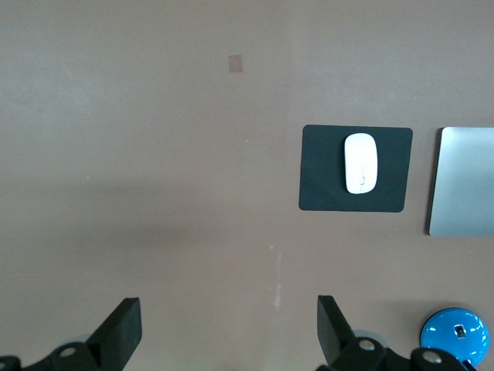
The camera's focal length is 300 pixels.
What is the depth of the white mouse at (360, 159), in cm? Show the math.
True size ≈ 11.0 cm
Endpoints: (360, 133), (362, 192)
Size in pixels = √((362 − 360)² + (192 − 133)²) = 59 px
Depth = focal length × true size / size in pixels = 300 × 11.0 / 59 = 55.9 cm
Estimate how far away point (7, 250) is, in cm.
58.8
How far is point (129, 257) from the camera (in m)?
0.595
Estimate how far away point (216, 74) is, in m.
0.532
